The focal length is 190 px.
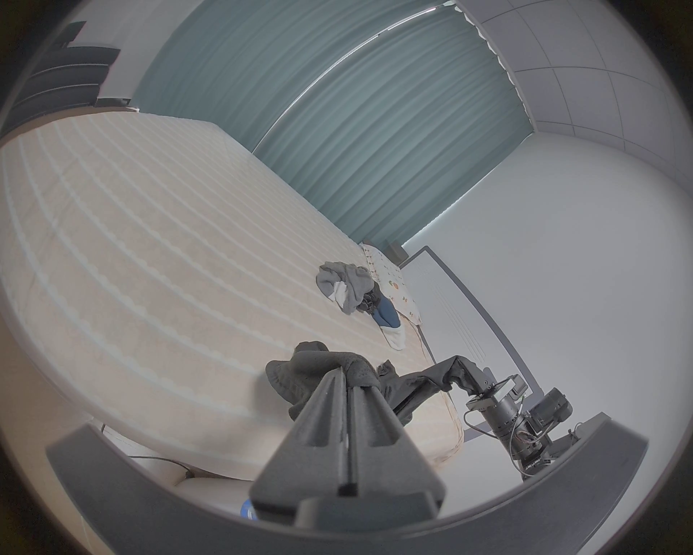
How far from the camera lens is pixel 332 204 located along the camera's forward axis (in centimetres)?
167.1

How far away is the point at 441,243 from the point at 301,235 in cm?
130.8

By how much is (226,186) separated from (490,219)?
1.79 meters

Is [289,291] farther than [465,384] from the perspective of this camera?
Yes

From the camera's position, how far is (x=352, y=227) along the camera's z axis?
71.90 inches

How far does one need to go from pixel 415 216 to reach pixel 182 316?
1.98m

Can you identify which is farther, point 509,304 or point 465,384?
point 509,304

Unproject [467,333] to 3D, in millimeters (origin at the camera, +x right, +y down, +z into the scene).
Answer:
(730, 336, 965)

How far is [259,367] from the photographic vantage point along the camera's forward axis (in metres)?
0.31

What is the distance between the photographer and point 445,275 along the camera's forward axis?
52.07 inches

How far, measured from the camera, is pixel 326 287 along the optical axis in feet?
2.21

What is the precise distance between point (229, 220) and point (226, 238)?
8.5cm

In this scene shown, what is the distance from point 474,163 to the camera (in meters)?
1.48

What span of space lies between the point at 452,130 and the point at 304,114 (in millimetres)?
1321

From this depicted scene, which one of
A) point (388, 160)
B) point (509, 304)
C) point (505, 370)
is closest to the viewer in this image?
point (505, 370)

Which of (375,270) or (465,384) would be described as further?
(375,270)

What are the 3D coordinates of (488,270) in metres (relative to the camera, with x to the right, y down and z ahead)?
(0.980, -0.044, 1.083)

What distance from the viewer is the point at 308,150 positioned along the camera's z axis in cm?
137.3

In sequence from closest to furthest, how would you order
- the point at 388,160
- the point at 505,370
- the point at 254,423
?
the point at 254,423
the point at 505,370
the point at 388,160

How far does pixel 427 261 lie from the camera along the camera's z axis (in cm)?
154.7

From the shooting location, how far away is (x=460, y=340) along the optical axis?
0.97 meters

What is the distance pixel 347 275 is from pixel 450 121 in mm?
1781

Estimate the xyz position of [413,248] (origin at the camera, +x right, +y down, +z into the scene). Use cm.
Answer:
(69.5, -29.4, 182.3)
